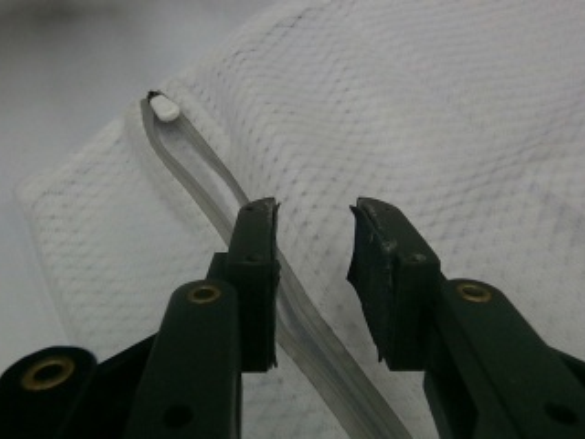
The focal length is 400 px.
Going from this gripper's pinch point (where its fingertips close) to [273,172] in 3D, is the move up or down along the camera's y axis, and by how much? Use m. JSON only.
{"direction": "up", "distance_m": 0.026}

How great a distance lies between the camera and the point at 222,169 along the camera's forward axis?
18.1cm

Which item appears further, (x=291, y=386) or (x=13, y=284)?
(x=13, y=284)

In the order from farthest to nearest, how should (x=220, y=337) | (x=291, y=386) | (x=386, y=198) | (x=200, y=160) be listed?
1. (x=200, y=160)
2. (x=386, y=198)
3. (x=291, y=386)
4. (x=220, y=337)

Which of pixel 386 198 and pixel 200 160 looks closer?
pixel 386 198

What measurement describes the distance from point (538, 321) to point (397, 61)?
0.129 metres

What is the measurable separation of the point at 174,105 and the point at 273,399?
0.455 ft

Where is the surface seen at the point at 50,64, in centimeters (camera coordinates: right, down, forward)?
(-14.7, -9.4, 23.9)

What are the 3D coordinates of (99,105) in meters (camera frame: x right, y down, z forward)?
(-0.105, -0.062, 0.216)

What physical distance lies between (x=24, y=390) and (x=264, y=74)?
0.173 metres

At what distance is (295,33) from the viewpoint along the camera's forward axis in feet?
0.681

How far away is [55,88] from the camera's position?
0.229 meters

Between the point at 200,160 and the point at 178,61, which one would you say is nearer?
the point at 200,160

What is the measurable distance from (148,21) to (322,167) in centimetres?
16.1

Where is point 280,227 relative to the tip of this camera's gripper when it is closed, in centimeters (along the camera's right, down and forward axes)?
(-1.4, -0.3, 4.1)

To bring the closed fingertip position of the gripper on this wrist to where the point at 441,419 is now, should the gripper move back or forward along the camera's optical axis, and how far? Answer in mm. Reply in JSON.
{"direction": "back", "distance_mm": 45}

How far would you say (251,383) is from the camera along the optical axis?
137 millimetres

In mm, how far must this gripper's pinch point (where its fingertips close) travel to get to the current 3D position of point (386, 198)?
56

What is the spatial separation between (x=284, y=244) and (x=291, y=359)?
41 millimetres

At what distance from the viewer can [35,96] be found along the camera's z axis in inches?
9.06

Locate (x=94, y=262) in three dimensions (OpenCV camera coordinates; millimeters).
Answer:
(-88, 19, 176)

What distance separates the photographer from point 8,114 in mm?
227

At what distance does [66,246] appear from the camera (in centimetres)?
18.2

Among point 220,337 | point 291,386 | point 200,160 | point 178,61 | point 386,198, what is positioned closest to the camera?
point 220,337

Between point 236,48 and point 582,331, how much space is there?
196 mm

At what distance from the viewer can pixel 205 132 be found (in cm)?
19.0

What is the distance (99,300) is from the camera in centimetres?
16.7
